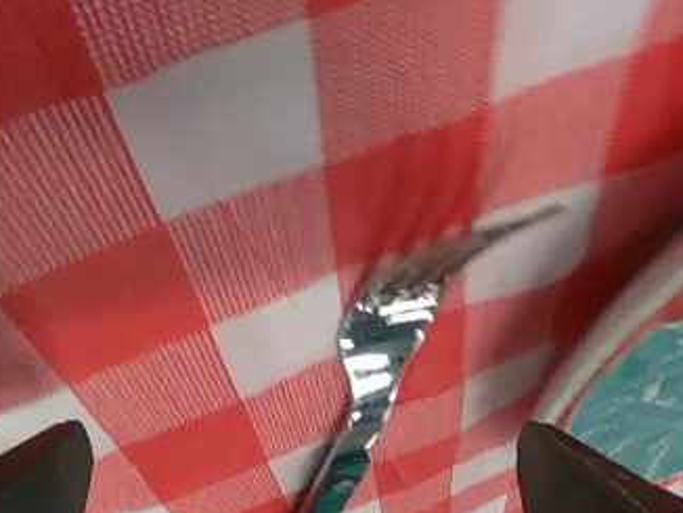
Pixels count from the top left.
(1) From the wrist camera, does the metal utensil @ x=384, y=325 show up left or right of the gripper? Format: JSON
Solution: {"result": "right"}
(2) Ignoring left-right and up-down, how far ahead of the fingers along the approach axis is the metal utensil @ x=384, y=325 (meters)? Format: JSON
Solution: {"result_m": 0.035}
